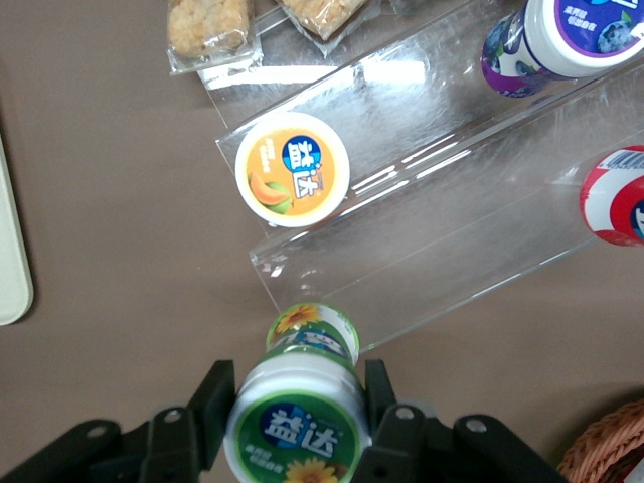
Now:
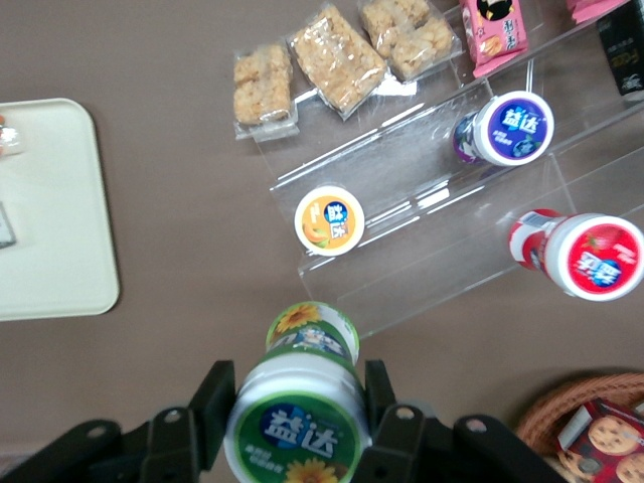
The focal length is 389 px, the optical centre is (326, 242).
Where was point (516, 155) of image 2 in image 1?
[603, 50]
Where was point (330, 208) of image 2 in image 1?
[292, 147]
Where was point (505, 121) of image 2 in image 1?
out of view
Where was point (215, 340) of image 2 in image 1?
[163, 356]
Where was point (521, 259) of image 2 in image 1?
[605, 226]
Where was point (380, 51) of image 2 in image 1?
out of view
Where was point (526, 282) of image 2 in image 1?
[572, 271]
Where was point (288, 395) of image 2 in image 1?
moved
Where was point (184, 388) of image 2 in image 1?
[125, 419]
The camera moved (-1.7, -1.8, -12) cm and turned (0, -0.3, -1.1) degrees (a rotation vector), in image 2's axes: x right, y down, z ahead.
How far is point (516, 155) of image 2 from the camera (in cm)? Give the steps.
In image 1: (603, 50)
Lens distortion: small
With the camera's turn undone = (603, 50) rotated by (0, 0.3, 1.1) degrees = (610, 55)
Disparity in y = 55 - 155 = -100 px
Pixels from centre = 55 - 242 = -187 px
Depth = (focal length * move down - pixels from centre * move ahead) / disparity = (389 * (-1.8) - (-187) * (-12)) / (-100) = (-700.2 - 2244) / (-100) = -2944.2 / (-100) = 29.4 cm
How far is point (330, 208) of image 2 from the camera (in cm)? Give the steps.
In image 1: (292, 147)
Lens distortion: small
With the camera's turn undone = (292, 147) rotated by (0, 0.3, 1.1) degrees = (296, 146)
Disparity in y = 146 - 208 = -62 px
Pixels from centre = 146 - 242 = -96 px
Depth = (focal length * move down - pixels from centre * move ahead) / disparity = (389 * (-1.8) - (-96) * (-12)) / (-62) = (-700.2 - 1152) / (-62) = -1852.2 / (-62) = 29.9 cm
